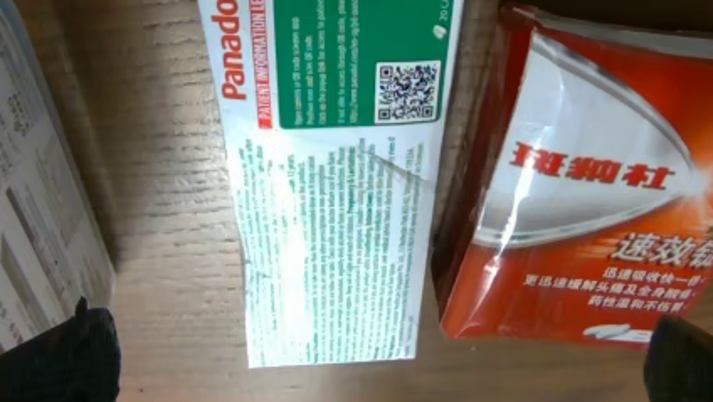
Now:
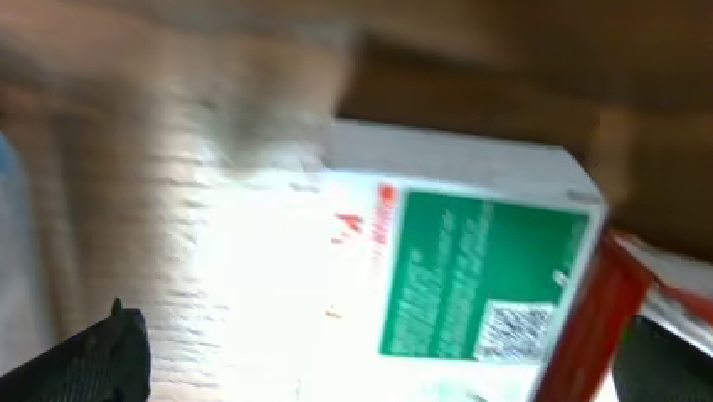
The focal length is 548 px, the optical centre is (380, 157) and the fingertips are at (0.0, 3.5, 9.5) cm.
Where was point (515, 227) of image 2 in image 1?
out of view
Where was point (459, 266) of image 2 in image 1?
[340, 30]
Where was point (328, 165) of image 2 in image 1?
out of view
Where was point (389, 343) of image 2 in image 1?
[291, 117]
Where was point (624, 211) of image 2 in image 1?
out of view
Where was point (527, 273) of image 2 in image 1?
[407, 30]
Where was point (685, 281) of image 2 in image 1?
[569, 29]
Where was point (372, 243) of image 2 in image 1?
[250, 15]
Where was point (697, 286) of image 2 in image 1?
[580, 31]
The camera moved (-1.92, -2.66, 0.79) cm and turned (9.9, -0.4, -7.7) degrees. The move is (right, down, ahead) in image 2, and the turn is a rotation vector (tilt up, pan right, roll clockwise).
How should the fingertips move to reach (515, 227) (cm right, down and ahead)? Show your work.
Same point in image 1: out of view, so can't triangulate
Estimated depth ≈ 9.8 cm
Right of the camera = (x - centre x) · depth / focal length = (515 - 380) · 9.8 / 548 = 2.4 cm
Down from the camera = (y - centre y) · depth / focal length = (227 - 157) · 9.8 / 548 = 1.3 cm
Offset = (right, down, depth) - fingertips = (2.4, 1.3, 9.8) - (0.0, 3.5, 9.5) = (2.4, -2.2, 0.3) cm
Between the fingers? no
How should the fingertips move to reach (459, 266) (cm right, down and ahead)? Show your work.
Same point in image 1: (340, 30)
Lens distortion: small
Without the rotation = (340, 30) rotated by (-9.9, 0.4, 7.7) degrees = (355, 123)
Shift in y = 123 - 266 = -143 px
Pixels from centre = 123 - 157 = -34 px
Depth = (focal length · move down - pixels from centre · move ahead) / shift = (548 · (-2.66) - (-34) · 0.79) / (-143) = (-1457.68 - (-26.86)) / (-143) = -1430.82 / (-143) = 10.0 cm
Right of the camera = (x - centre x) · depth / focal length = (459 - 380) · 10.0 / 548 = 1.4 cm
Down from the camera = (y - centre y) · depth / focal length = (266 - 157) · 10.0 / 548 = 2.0 cm
Offset = (right, down, depth) - fingertips = (1.4, 2.0, 10.0) - (0.0, 3.5, 9.5) = (1.4, -1.5, 0.5) cm
Between the fingers? maybe
